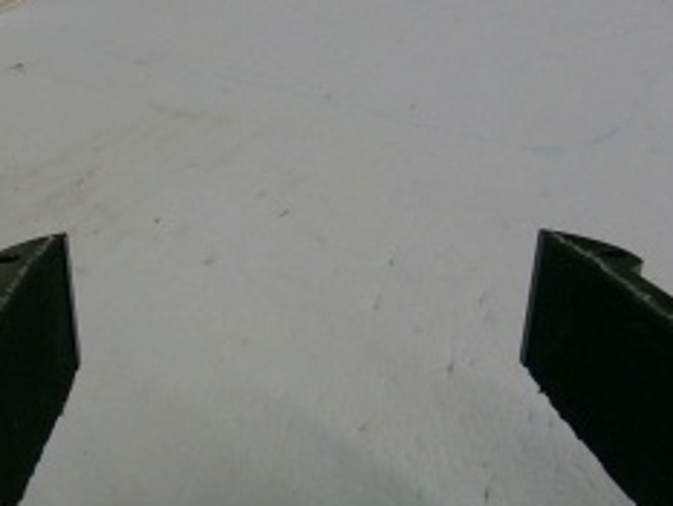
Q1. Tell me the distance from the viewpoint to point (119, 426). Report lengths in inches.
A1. 5.9 inches

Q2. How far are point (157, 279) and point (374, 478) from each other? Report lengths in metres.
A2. 0.091 metres

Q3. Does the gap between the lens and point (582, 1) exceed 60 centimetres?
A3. no

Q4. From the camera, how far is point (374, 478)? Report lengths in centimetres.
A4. 13.9 centimetres

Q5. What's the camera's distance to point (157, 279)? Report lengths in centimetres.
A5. 19.0 centimetres

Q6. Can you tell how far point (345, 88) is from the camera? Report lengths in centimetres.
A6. 28.7 centimetres

